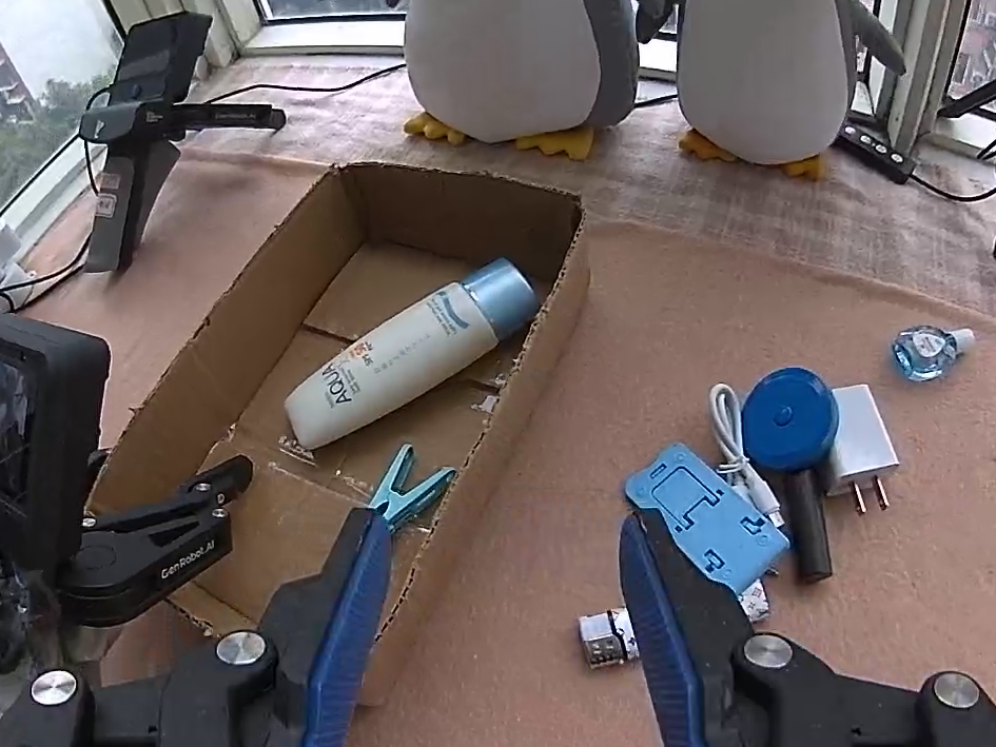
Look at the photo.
Query: Tell me how long the white lotion tube at column 437, row 336 is, end to end. Tell me briefly.
Result: Probably 14.1 cm.
Query: i wonder if the white lotion tube at column 437, row 336 is wider than 3 cm
Reply YES or NO.
Result: YES
Query: Camera-to-white lotion tube at column 437, row 336 range? Tell me briefly.
Result: Looks like 32.3 cm.
Query: How far into the scene is the cardboard box at column 373, row 237, counting from the camera? Answer in a sentence.
Result: It's 41.7 cm away.
Query: Straight-line distance, the white lotion tube at column 437, row 336 to the cardboard box at column 373, row 237? Tell me briefly.
Result: Roughly 12.8 cm.
